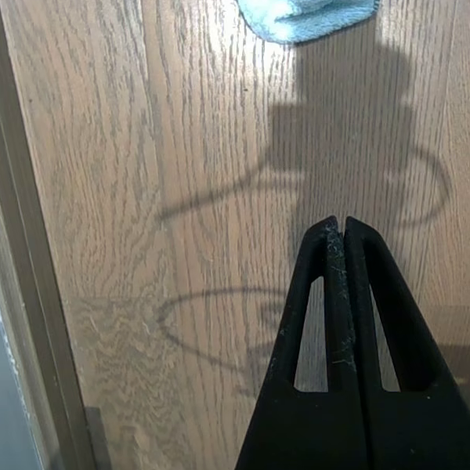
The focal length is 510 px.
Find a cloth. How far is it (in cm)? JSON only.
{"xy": [309, 0], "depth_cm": 37.5}
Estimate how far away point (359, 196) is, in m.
0.476
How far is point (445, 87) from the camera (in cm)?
43.4
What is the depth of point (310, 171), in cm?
46.8
